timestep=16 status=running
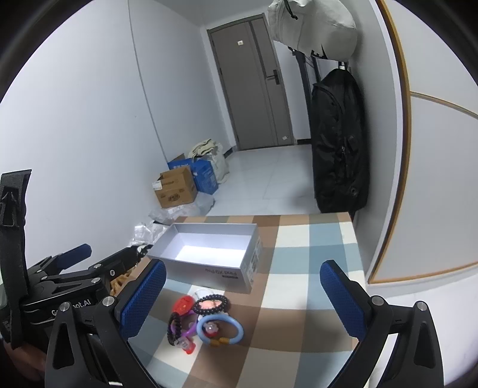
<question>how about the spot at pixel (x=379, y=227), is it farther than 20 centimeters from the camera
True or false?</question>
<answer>true</answer>
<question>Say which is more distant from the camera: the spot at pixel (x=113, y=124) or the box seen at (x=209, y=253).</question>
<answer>the spot at pixel (x=113, y=124)</answer>
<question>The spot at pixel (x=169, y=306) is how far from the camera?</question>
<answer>25.6 centimeters</answer>
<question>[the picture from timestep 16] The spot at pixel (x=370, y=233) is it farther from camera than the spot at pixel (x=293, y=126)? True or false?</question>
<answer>false</answer>
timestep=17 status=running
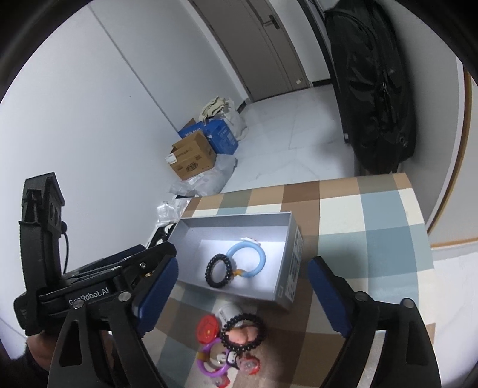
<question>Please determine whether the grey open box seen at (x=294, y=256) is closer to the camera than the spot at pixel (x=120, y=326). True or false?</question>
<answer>false</answer>
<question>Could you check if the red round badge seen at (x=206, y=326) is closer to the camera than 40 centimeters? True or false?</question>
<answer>true</answer>
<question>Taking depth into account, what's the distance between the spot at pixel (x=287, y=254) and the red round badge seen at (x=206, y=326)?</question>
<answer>14.1 centimeters</answer>
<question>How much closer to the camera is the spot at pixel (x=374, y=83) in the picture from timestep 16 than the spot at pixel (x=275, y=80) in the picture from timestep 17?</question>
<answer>165.5 centimeters</answer>
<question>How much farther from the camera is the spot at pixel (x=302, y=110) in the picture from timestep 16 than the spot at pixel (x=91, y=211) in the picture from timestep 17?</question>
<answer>137.2 centimeters</answer>
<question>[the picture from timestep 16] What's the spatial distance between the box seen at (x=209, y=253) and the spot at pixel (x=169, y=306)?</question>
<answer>13.4 centimeters</answer>
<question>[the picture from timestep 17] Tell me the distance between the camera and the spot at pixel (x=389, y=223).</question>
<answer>18.0 centimeters</answer>
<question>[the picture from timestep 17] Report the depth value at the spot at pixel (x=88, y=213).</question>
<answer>70.9 centimeters</answer>
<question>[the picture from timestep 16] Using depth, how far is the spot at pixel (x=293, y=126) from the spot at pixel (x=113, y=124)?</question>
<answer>210.7 centimeters</answer>
